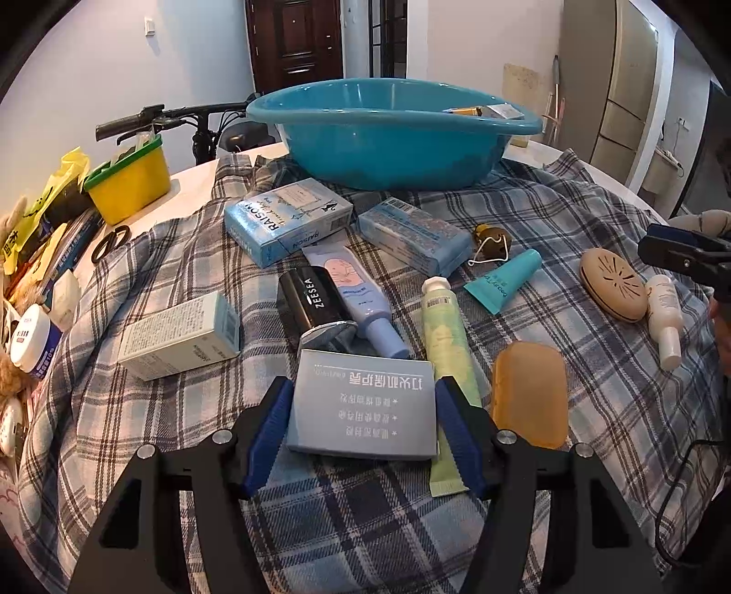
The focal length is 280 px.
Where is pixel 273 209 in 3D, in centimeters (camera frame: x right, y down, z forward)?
(-6.8, -7.4, 19.1)

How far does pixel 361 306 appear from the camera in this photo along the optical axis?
153mm

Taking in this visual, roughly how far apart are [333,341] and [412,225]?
107 millimetres

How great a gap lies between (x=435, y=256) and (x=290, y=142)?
0.194 metres

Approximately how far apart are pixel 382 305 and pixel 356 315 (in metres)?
0.016

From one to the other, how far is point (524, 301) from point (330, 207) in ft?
0.525

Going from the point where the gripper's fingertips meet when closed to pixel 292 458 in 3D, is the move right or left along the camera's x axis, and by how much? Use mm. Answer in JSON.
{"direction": "left", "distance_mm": 31}

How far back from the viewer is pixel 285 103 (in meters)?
0.289

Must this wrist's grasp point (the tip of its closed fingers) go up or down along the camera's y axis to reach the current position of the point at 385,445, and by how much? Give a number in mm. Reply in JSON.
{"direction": "down", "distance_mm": 20}

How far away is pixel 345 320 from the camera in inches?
5.41

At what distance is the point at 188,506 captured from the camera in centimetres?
8.7

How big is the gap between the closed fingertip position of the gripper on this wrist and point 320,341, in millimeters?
29

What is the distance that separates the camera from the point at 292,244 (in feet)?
0.631

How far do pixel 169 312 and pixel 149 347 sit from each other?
0.078 feet

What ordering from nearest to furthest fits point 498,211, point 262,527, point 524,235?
point 262,527 → point 524,235 → point 498,211

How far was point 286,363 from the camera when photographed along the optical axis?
14.1 centimetres

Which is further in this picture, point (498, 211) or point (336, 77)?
point (336, 77)

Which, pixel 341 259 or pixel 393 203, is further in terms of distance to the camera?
pixel 393 203

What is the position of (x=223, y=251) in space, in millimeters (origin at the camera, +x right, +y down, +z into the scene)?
(-109, -44, 193)

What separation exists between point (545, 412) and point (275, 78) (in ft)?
13.821

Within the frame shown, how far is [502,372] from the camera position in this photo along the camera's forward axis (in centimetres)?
12.7

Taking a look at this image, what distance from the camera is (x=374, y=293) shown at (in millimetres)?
163

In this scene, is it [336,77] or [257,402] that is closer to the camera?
[257,402]

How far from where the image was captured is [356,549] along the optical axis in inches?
3.21

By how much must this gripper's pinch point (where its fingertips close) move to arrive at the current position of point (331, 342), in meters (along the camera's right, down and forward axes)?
(-0.017, -0.018, 0.009)

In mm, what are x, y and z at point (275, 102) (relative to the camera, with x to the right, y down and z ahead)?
(-113, -262, 271)

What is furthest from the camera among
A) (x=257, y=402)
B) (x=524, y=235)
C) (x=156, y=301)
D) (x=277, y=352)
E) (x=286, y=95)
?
(x=286, y=95)
